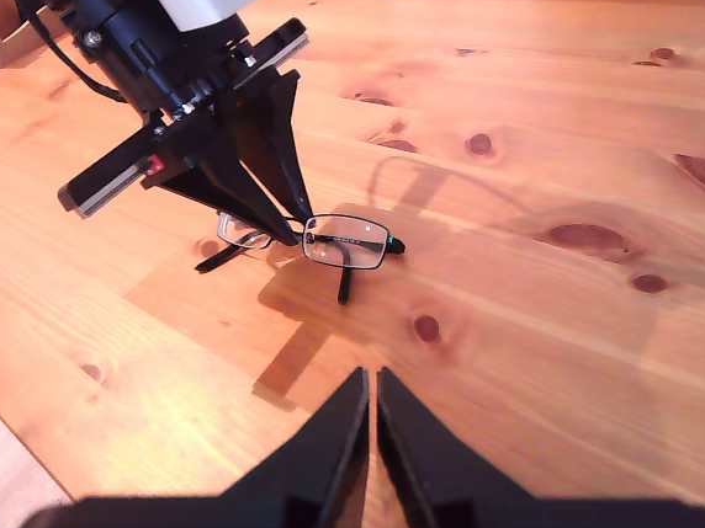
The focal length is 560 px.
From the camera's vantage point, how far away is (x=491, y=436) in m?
0.219

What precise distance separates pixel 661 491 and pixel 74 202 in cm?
25.3

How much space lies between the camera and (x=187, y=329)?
308 mm

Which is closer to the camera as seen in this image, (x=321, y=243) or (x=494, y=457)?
(x=494, y=457)

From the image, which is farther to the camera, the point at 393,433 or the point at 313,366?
the point at 313,366

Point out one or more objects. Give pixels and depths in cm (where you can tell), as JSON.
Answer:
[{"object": "glasses", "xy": [349, 241]}, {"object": "table", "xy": [577, 117], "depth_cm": 35.8}]

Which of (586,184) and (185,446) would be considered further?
(586,184)

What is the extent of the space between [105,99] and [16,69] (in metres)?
0.262

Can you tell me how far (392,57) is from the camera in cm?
49.0

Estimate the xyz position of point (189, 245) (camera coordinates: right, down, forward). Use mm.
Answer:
(-106, -12, 364)

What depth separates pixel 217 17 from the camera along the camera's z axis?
0.208m

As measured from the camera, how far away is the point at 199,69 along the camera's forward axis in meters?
0.263

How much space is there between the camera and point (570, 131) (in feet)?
1.148

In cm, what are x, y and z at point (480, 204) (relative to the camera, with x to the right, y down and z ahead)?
(7.4, -3.4, 32.1)

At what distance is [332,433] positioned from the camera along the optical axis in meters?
0.096

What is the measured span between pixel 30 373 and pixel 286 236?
161 mm

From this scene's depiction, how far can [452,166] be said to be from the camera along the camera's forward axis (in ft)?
1.160

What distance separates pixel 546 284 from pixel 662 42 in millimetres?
249
